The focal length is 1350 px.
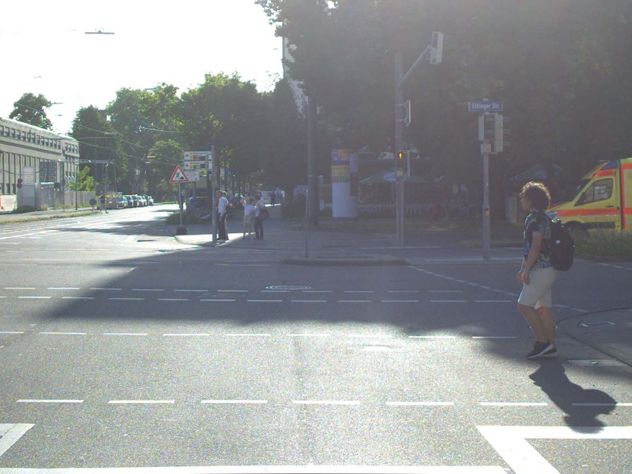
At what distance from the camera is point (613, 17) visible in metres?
46.3

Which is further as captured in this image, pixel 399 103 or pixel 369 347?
pixel 399 103

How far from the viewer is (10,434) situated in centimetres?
909

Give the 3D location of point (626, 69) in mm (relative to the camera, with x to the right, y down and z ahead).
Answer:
(10564, -5671, 46228)

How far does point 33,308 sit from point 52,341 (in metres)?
4.27

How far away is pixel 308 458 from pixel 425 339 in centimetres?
745

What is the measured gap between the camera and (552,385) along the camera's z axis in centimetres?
1177

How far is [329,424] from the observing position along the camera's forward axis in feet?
31.5

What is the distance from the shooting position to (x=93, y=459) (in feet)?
27.1

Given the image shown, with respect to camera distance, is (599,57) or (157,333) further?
(599,57)

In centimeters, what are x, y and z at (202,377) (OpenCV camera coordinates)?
(-102, 125, 1216)

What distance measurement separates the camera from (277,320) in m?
17.7

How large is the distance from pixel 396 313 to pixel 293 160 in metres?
57.7

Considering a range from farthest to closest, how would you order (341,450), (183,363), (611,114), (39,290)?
1. (611,114)
2. (39,290)
3. (183,363)
4. (341,450)

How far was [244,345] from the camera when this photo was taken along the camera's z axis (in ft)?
48.4

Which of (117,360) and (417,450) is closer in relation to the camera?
(417,450)

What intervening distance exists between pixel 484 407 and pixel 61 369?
13.7ft

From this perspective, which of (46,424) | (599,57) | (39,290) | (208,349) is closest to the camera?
(46,424)

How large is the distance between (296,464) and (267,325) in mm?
9150

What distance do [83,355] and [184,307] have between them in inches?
233

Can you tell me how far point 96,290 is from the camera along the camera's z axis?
22273mm

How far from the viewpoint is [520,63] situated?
46855 mm

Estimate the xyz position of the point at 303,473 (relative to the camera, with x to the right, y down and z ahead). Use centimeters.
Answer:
(-7, 136, 782)
